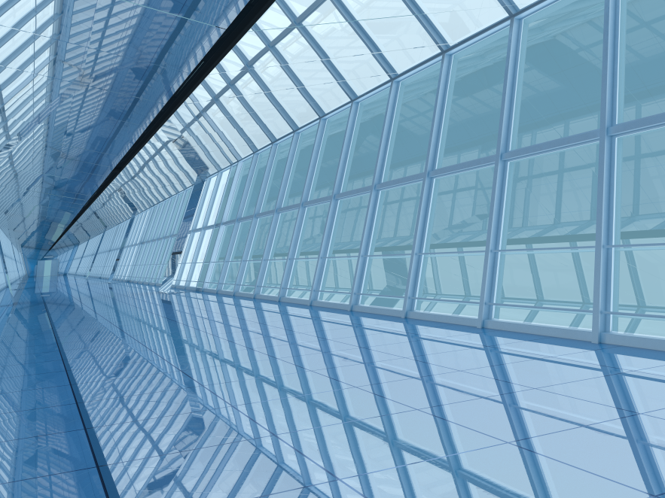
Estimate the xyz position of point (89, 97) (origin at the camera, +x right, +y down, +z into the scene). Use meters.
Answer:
(-4.20, -2.52, 10.84)

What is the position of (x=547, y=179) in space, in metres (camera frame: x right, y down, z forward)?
(15.80, -4.91, 47.61)

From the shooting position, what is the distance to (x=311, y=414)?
16.2 feet

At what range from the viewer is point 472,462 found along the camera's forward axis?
369 centimetres

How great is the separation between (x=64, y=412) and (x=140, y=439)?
4.10 feet

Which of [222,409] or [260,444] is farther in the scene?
[222,409]

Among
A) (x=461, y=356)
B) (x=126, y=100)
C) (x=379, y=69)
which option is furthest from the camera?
(x=379, y=69)

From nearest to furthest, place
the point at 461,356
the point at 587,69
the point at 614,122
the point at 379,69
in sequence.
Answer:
the point at 461,356
the point at 614,122
the point at 379,69
the point at 587,69

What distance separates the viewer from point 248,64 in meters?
8.83

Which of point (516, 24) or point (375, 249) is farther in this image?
point (375, 249)

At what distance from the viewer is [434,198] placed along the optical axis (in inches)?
1604

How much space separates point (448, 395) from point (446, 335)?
10.7ft

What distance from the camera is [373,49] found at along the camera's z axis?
9702 millimetres

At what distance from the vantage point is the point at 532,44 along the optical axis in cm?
4890

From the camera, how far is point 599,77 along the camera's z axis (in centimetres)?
5075

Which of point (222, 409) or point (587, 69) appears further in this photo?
point (587, 69)

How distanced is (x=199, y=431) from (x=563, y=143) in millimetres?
5674

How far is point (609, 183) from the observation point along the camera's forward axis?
24.4 feet

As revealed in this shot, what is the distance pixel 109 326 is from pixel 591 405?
31.3ft

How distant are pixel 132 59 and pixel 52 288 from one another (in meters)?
31.6

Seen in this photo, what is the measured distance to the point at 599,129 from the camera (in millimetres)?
7500

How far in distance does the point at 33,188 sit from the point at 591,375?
23989 mm

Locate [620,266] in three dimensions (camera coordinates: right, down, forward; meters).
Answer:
(21.41, 1.22, 49.90)
